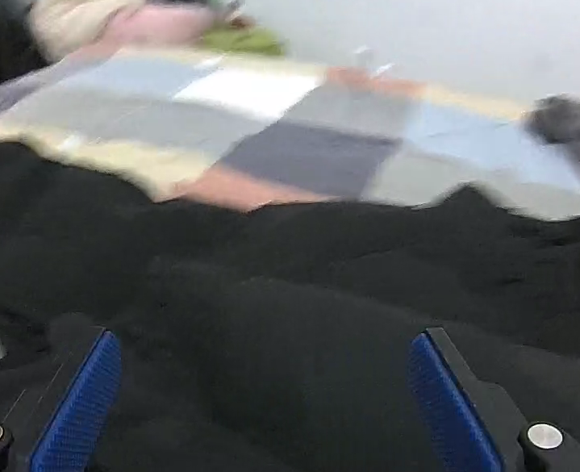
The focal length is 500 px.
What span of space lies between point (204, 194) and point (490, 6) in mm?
1347

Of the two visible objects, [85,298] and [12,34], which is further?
[12,34]

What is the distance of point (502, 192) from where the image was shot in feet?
1.716

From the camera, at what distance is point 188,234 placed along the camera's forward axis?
335 mm

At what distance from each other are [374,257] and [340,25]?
4.916 feet

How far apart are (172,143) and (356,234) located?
33.8 centimetres

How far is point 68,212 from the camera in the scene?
1.098ft

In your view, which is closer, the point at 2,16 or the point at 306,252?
the point at 306,252

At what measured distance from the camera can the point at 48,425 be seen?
0.254 ft

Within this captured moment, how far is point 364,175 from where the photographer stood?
545 millimetres

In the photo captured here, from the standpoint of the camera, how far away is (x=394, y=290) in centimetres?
30.7

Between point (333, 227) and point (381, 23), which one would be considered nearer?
point (333, 227)

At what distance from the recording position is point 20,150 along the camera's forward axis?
0.380 m

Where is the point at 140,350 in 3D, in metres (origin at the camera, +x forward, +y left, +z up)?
(0.264, 0.083, -0.065)

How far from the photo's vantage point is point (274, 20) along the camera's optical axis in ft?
5.568

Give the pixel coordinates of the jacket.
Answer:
(383,311)

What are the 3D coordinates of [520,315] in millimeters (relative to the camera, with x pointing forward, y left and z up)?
(292, -148, -52)

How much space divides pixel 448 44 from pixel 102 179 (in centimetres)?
147.2
